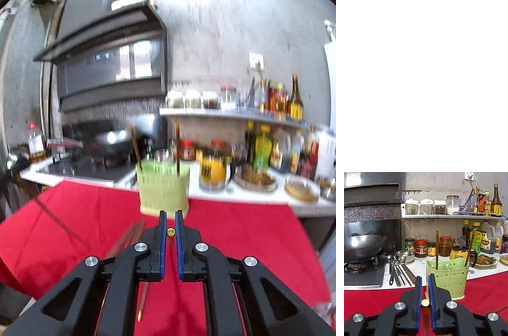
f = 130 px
<question>Between the red cloth located at (354, 309) and the point at (425, 278), which is nearer the lens?</question>
<answer>red cloth located at (354, 309)</answer>
<question>Of the point at (396, 318) and the point at (450, 180), which one is farther from the camera?</question>
<answer>point at (450, 180)</answer>
<question>How far is the point at (459, 302) from me, looking through this camera (cm)?</question>
<answer>44.4</answer>
<question>I need the actual distance from the point at (464, 180) to the red cloth located at (354, 309), not the on-screen one. Answer in cm.</question>
<answer>104.8</answer>
<question>I want to know how far the point at (492, 303) is from the camera. Answer in cm.</question>
<answer>41.5</answer>
